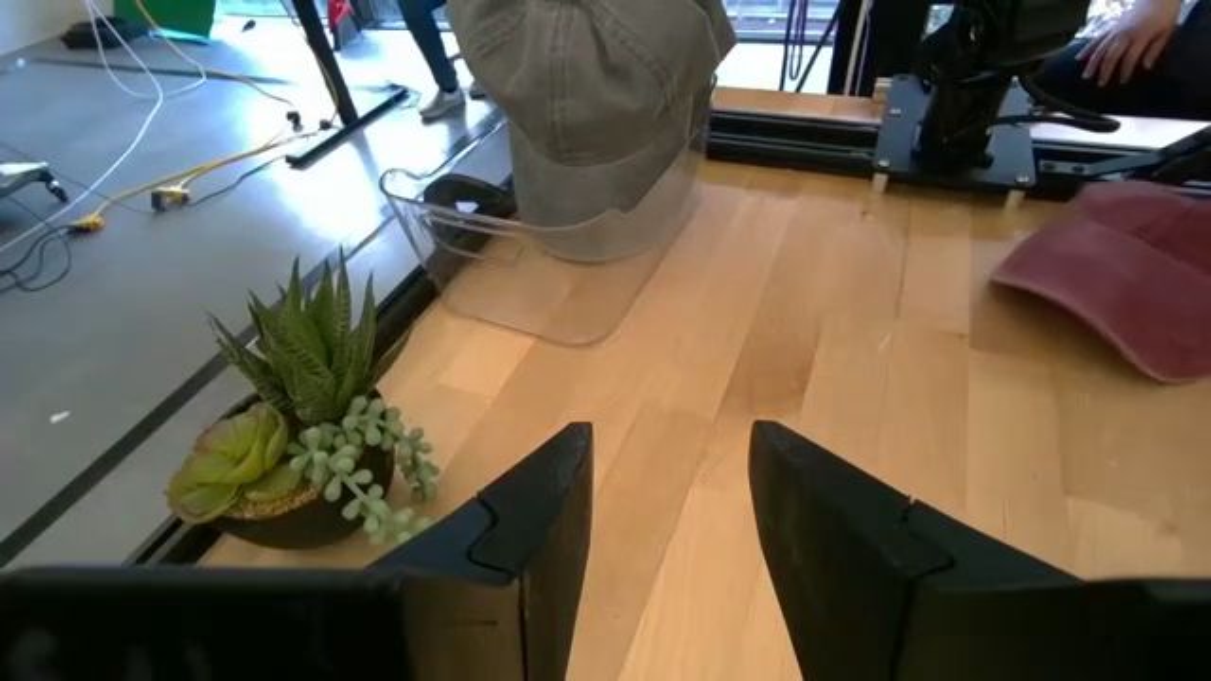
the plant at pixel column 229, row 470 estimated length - 6.2 cm
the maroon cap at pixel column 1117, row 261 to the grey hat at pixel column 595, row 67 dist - 36.4 cm
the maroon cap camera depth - 38.1 cm
